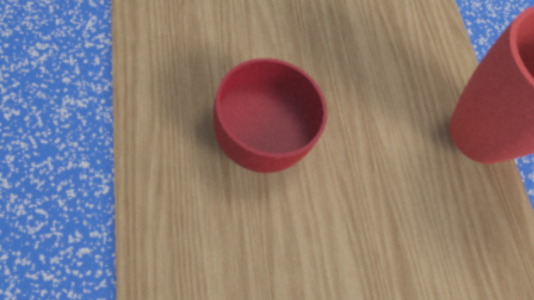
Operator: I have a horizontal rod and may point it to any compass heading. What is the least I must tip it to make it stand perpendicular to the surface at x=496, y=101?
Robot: 5 deg
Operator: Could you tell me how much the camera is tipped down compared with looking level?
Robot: 62 deg
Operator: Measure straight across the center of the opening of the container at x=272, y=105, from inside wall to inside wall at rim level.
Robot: 5 cm
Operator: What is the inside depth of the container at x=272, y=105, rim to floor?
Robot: 2 cm
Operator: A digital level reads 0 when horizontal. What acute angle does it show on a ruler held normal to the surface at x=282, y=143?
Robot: 90 deg
